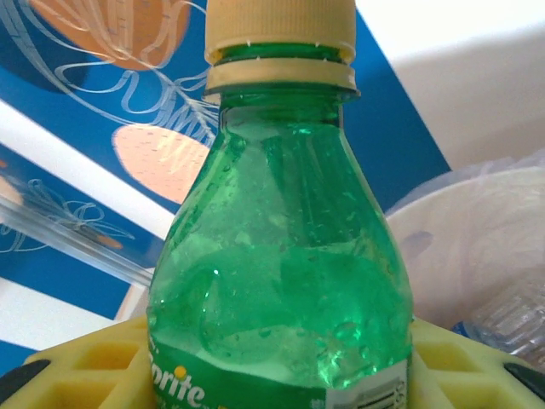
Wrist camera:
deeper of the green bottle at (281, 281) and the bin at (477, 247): the bin
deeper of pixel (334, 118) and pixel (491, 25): pixel (491, 25)
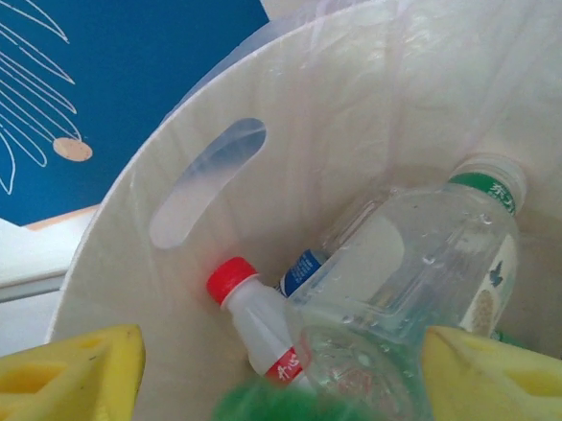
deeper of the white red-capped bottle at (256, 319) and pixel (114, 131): pixel (114, 131)
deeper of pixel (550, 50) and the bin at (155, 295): the bin at (155, 295)
